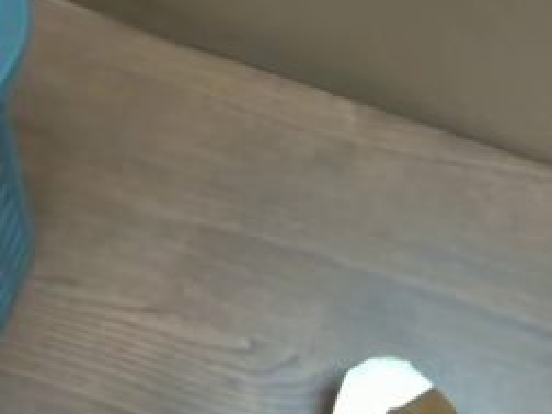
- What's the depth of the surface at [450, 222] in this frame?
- 64.1 cm or so.
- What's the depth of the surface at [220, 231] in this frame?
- 61.7 cm or so.
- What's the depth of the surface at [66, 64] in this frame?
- 68.0 cm or so.
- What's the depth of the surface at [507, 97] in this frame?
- 63.2 cm or so.
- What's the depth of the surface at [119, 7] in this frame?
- 70.5 cm or so.
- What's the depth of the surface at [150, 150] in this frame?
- 64.7 cm or so.
